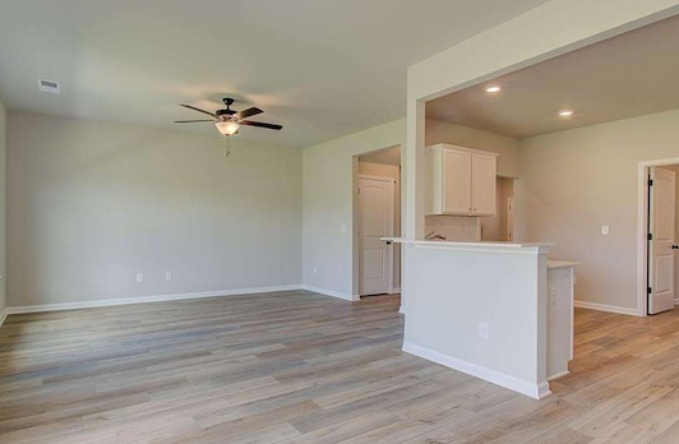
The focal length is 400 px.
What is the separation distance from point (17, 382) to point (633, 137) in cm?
740

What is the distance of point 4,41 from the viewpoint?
3.23 meters

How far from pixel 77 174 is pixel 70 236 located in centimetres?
89

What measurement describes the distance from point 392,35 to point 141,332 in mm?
3926

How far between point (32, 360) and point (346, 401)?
2806 millimetres

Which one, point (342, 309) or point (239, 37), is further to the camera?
point (342, 309)

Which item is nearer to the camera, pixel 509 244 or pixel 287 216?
pixel 509 244

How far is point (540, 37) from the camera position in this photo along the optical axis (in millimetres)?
2844

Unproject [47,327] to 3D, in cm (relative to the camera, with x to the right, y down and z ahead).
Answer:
(-337, 122, 448)

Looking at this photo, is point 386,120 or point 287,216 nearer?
point 386,120

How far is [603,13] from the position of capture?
2.52 metres

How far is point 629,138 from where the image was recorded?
567cm

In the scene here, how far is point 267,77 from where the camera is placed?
4.08 metres

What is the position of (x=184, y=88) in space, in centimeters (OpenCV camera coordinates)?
(-171, -147, 437)

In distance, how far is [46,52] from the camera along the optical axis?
3467mm

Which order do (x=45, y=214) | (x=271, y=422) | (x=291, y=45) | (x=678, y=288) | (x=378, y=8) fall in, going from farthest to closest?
(x=678, y=288)
(x=45, y=214)
(x=291, y=45)
(x=378, y=8)
(x=271, y=422)

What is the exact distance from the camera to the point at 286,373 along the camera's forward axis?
125 inches

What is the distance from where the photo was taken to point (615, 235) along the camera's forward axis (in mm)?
5794

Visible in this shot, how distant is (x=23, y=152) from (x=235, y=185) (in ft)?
9.69

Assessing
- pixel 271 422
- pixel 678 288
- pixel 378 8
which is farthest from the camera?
pixel 678 288

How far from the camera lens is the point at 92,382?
9.61 feet

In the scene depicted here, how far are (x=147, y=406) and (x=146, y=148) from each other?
456 cm

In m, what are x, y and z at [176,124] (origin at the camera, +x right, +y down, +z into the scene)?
(-2.44, -1.46, 5.91)
